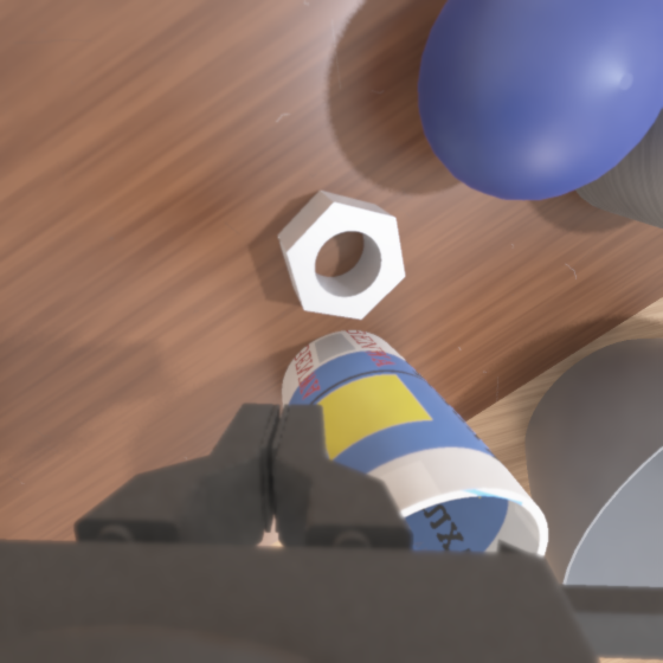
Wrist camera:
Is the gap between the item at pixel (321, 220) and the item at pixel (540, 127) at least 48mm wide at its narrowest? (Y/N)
N
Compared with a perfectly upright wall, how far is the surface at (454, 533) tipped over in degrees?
2
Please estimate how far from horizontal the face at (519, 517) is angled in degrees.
90
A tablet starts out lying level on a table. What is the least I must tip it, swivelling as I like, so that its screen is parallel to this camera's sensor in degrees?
32
